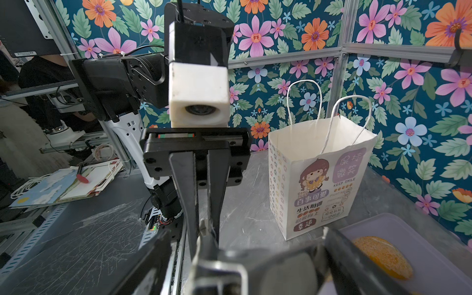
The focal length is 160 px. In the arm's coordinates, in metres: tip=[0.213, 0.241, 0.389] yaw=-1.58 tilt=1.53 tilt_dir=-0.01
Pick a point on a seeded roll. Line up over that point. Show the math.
Seeded roll: at (383, 257)
Spot straight below the gripper: below the picture
Error right in the picture ≈ 0.288 m
Error up in the picture ≈ 0.141 m
Picture right, in the arm's axes = (cos(yaw), sin(yaw)) = (cos(-1.58), sin(-1.58)) = (-0.009, -1.000)
Picture up, in the arm's axes = (-sin(yaw), cos(yaw)) = (1.000, -0.009)
Move = error right × picture right + error up × picture up = 0.288 × (-0.009, -1.000) + 0.141 × (1.000, -0.009) = (0.138, -0.289) m
Target = tip + move = (0.213, 0.241) + (0.138, -0.289) = (0.351, -0.048) m
Length of the move = √(0.138² + (-0.289)²) = 0.320 m
Lined up before moving (within 0.02 m)? 0.320 ≥ 0.02, so no
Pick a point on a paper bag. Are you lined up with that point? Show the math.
Paper bag: at (319, 179)
Spot straight below the gripper: below the picture
Error right in the picture ≈ 0.156 m
Error up in the picture ≈ 0.225 m
Picture right, in the arm's axes = (cos(yaw), sin(yaw)) = (cos(-1.58), sin(-1.58)) = (-0.009, -1.000)
Picture up, in the arm's axes = (-sin(yaw), cos(yaw)) = (1.000, -0.009)
Move = error right × picture right + error up × picture up = 0.156 × (-0.009, -1.000) + 0.225 × (1.000, -0.009) = (0.224, -0.158) m
Target = tip + move = (0.213, 0.241) + (0.224, -0.158) = (0.437, 0.083) m
Length of the move = √(0.224² + (-0.158)²) = 0.274 m
Lined up (within 0.02 m)? 0.274 ≥ 0.02, so no
